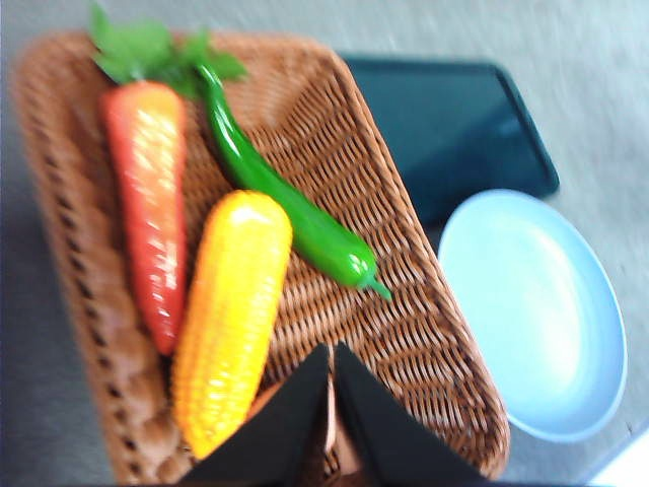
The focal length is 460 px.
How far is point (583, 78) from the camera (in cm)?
59.9
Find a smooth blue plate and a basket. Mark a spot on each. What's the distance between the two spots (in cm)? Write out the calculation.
Smooth blue plate: pixel (532, 289), depth ≈ 41.2 cm
Basket: pixel (300, 107), depth ≈ 33.6 cm
Offset across the image ≈ 24.5 cm
Depth offset = 41.2 - 33.6 = 7.6 cm
Distance = √(offset across the image² + depth offset²) = √(24.5² + 7.6²) = 25.7 cm
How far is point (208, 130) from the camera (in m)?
0.307
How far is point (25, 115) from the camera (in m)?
0.212
